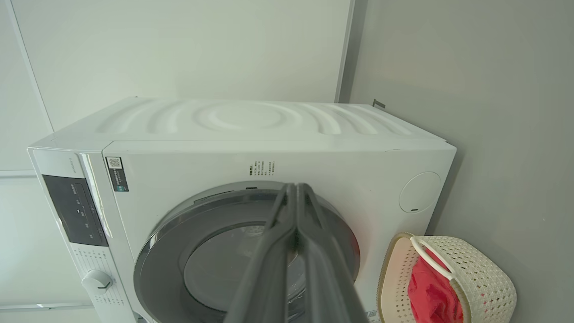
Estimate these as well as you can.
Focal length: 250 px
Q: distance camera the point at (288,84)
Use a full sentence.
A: As far as I can tell, the point at (288,84) is 36.4 inches from the camera.
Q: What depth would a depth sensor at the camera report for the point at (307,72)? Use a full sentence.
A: The camera sees the point at (307,72) at a depth of 36.2 inches.
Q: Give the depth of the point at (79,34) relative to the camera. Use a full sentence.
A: The camera depth at the point at (79,34) is 29.9 inches.
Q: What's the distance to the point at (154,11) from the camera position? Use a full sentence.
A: The distance from the camera to the point at (154,11) is 30.1 inches.
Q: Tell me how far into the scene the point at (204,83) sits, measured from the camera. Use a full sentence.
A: The distance from the camera to the point at (204,83) is 34.5 inches.
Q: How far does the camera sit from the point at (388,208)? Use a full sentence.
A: The range from the camera to the point at (388,208) is 17.9 inches.
